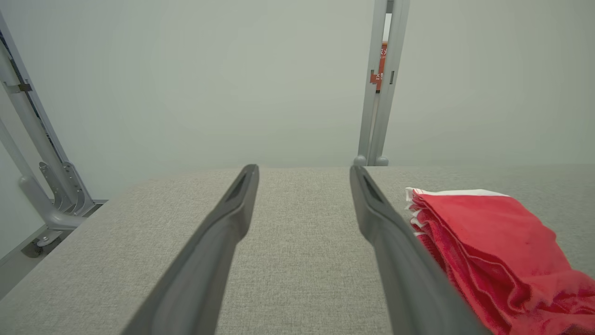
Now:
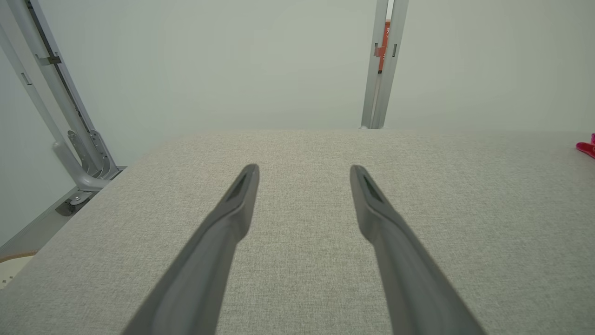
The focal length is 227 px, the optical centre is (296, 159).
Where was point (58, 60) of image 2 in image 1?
[29, 88]
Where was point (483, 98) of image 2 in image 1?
[486, 126]
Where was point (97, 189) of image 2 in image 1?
[69, 227]
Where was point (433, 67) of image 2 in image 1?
[433, 94]
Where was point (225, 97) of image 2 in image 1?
[210, 126]
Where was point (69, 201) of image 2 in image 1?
[36, 241]
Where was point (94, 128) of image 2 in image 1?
[67, 160]
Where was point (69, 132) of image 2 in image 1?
[41, 164]
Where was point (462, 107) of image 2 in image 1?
[465, 135]
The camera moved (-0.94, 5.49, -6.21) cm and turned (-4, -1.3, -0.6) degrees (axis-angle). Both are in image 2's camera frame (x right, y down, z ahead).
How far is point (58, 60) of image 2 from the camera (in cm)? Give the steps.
Same point in image 1: (29, 88)
Lens distortion: too large to triangulate
Depth ≈ 67.4 cm
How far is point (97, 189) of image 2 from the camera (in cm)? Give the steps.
Same point in image 1: (69, 227)
Lens distortion: too large to triangulate
Depth ≈ 79.0 cm
